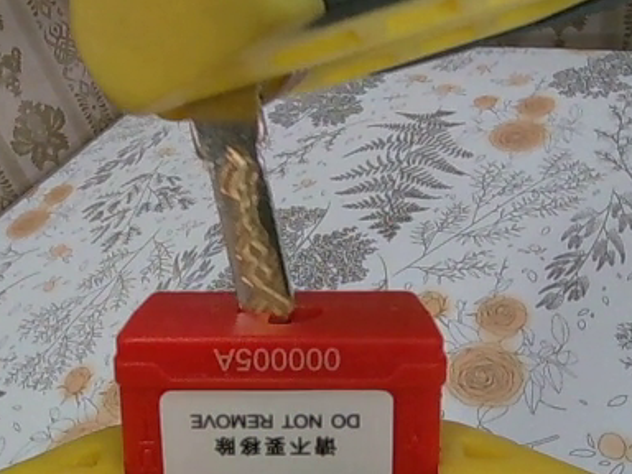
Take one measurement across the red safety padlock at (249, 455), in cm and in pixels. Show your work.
True size: about 3.7 cm
Edge pixels: (124, 455), (436, 455)
Apparent size = 436 - 124 = 312 px
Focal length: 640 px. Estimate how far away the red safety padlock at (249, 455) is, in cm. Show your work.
Depth = focal length * true size / apparent size = 640 * 3.7 / 312 = 7.6 cm
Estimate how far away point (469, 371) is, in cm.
32.9
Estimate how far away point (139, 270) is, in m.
0.469
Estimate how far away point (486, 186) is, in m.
0.437
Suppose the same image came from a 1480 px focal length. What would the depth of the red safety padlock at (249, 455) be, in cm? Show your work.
Depth = focal length * true size / apparent size = 1480 * 3.7 / 312 = 17.6 cm
